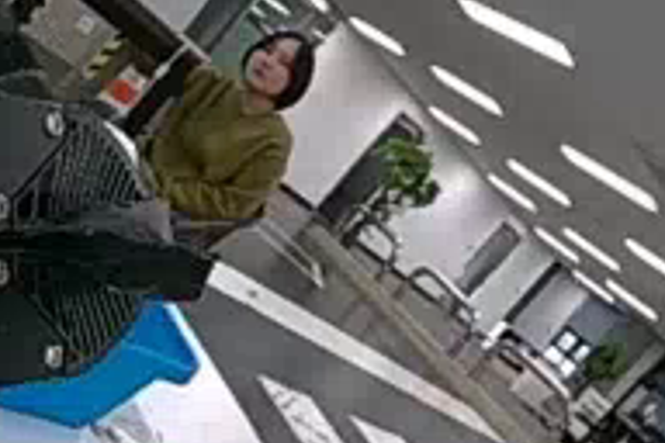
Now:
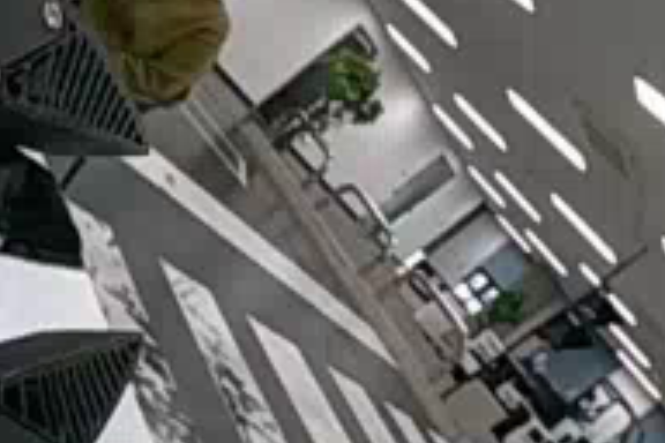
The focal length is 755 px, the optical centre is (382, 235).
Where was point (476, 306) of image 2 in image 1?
[569, 367]
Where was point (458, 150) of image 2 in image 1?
[521, 214]
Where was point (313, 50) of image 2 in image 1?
[362, 144]
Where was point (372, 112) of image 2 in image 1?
[430, 193]
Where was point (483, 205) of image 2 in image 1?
[556, 264]
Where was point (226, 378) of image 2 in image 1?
out of view
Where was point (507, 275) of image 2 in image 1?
[595, 329]
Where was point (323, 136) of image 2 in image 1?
[388, 225]
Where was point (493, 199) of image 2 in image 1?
[565, 255]
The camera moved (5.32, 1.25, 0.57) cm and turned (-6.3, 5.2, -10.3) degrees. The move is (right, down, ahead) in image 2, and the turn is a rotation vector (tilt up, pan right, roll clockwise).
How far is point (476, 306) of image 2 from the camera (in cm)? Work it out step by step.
Match in image 1: (569, 367)
Lens distortion: small
Corrected for the turn = (569, 367) rotated by (6.3, -5.2, 10.3) degrees = (477, 306)
Shift in x = 477 - 476 = 1 px, too small to triangulate
Depth ≈ 778.7 cm
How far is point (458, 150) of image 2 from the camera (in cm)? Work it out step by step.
Match in image 1: (521, 214)
Lens distortion: small
Corrected for the turn = (521, 214) rotated by (6.3, -5.2, 10.3) degrees = (461, 151)
Shift in x = 461 - 458 = 3 px, too small to triangulate
Depth ≈ 769.8 cm
